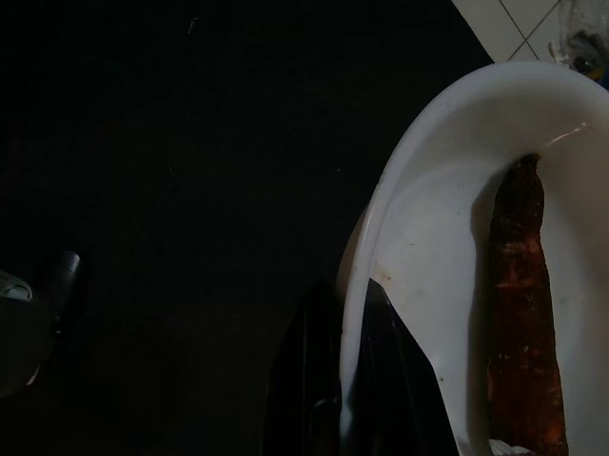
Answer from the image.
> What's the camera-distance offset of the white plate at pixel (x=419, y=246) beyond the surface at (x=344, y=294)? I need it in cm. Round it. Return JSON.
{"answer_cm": 5}
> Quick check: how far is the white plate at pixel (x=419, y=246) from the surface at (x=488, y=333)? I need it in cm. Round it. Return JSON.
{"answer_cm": 4}
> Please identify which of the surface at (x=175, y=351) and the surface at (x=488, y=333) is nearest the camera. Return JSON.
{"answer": "surface at (x=488, y=333)"}
